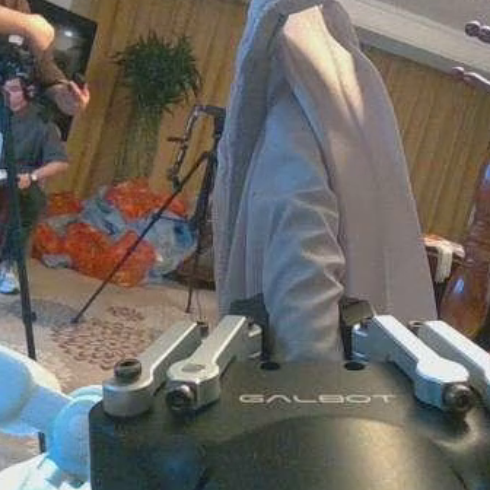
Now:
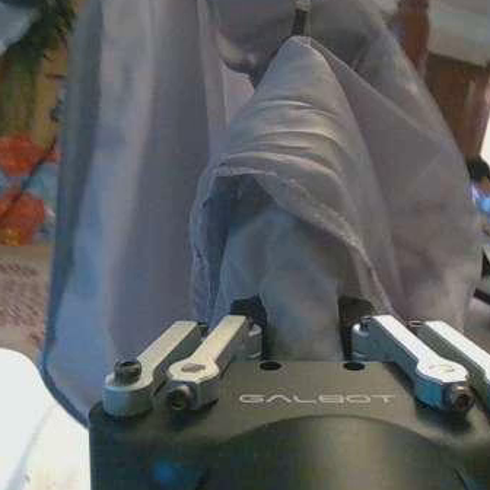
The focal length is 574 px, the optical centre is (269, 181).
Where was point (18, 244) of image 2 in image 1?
[129, 287]
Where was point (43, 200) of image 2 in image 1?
[154, 246]
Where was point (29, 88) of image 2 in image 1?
[152, 137]
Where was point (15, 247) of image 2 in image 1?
[126, 290]
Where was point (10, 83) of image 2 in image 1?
[135, 132]
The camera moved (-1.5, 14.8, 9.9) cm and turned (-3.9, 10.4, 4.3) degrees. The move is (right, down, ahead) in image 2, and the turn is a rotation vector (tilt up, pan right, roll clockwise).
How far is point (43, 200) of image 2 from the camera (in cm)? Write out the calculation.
Match in image 1: (154, 246)
Lens distortion: small
Corrected for the turn = (154, 246) rotated by (3.9, -10.4, -4.3) degrees = (45, 222)
Disparity in y = 222 − 200 = 22 px
Pixels from centre = 222 − 181 = 41 px
Depth = (focal length × move down − pixels from centre × move ahead) / disparity = (574 × 14.8 − 41 × 9.9) / 22 = (8495.2 − 405.9) / 22 = 8089.3 / 22 = 367.7 cm
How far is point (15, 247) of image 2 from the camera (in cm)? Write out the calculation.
Match in image 1: (126, 290)
Lens distortion: small
Corrected for the turn = (126, 290) rotated by (3.9, -10.4, -4.3) degrees = (19, 270)
Disparity in y = 270 − 247 = 23 px
Pixels from centre = 270 − 181 = 89 px
Depth = (focal length × move down − pixels from centre × move ahead) / disparity = (574 × 14.8 − 89 × 9.9) / 23 = (8495.2 − 881.1) / 23 = 7614.1 / 23 = 331.0 cm
